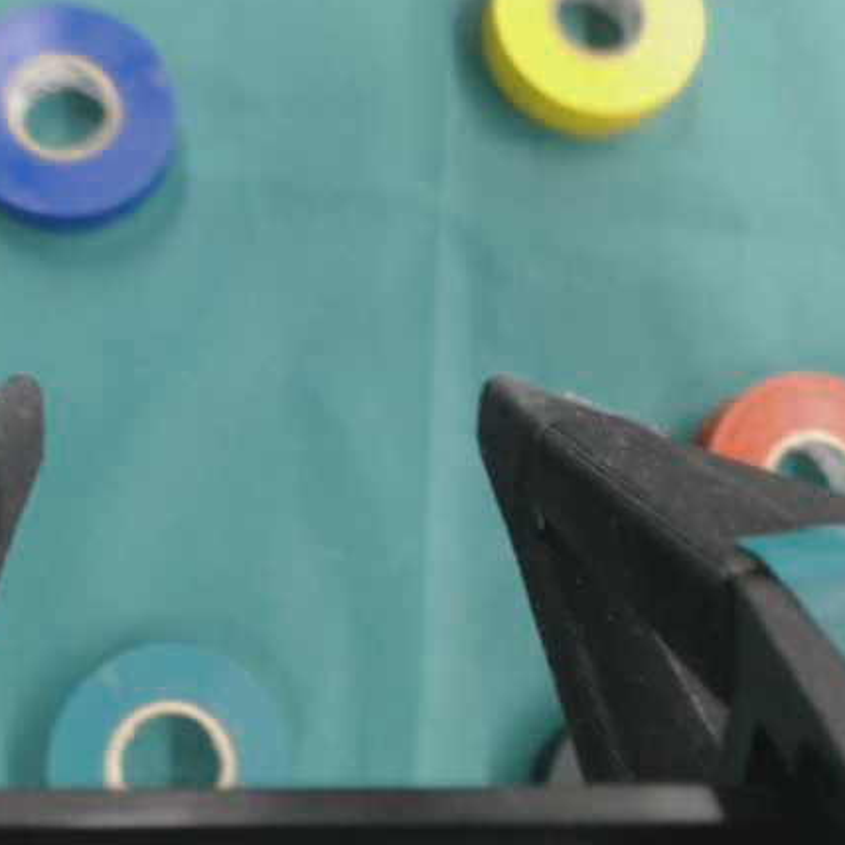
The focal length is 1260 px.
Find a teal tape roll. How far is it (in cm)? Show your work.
Position in the image: (166, 749)
Edge pixels: (58, 715), (279, 715)
Span in pixels = 279 - 58 = 221 px
Physical span ≈ 6.5 cm
Depth = focal length × physical span / span in pixels = 1260 × 6.5 / 221 = 37.1 cm
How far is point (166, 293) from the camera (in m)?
0.420
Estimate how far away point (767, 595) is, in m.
0.091
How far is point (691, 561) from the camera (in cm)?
9.9
